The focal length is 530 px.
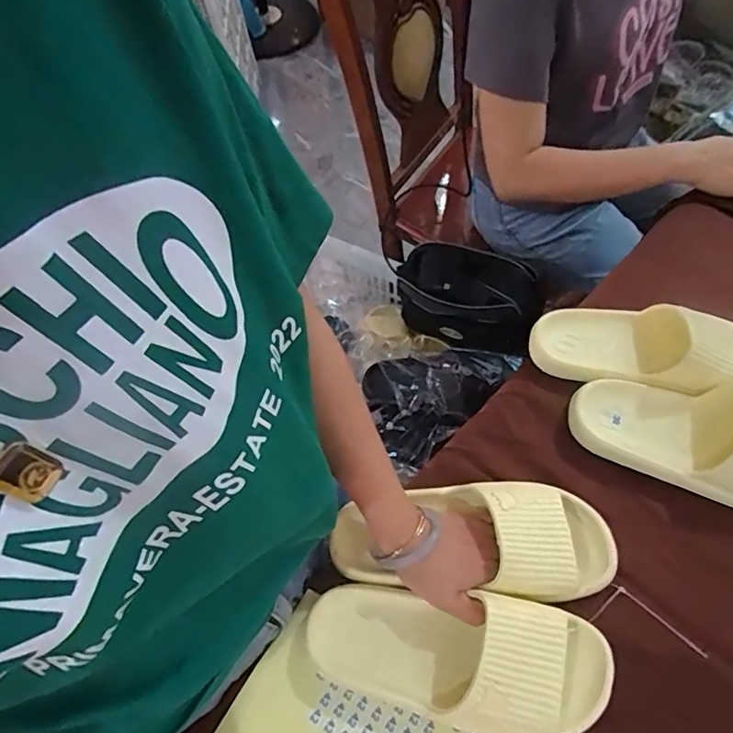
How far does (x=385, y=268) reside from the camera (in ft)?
3.804

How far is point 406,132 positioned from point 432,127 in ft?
0.185

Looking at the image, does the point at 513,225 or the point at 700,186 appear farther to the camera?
the point at 513,225

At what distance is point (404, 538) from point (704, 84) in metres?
1.428

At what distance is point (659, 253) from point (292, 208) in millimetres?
515

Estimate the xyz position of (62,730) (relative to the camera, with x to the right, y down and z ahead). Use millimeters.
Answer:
(-175, 211, 310)

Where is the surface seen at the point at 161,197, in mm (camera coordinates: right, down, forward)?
(-79, -66, 215)

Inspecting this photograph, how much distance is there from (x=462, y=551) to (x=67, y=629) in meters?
0.298

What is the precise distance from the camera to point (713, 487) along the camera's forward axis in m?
0.475

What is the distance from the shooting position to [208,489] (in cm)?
26.9

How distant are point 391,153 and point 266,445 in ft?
3.118

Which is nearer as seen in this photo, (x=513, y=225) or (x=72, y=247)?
(x=72, y=247)

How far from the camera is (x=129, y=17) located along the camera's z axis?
19.5 cm

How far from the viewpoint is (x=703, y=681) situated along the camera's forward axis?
0.413 metres

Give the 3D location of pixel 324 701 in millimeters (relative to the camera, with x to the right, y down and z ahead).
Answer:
(-34, 281, 433)

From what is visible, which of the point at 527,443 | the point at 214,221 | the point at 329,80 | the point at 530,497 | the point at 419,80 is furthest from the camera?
the point at 329,80

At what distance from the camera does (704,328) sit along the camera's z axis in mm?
547

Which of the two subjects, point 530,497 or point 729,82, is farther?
point 729,82

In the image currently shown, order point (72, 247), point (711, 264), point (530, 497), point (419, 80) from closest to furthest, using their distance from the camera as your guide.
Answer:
point (72, 247) < point (530, 497) < point (711, 264) < point (419, 80)

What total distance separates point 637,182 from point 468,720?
0.673 meters

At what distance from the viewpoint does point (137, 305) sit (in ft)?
0.695

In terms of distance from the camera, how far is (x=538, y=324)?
0.570m

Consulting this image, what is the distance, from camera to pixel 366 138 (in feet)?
3.325
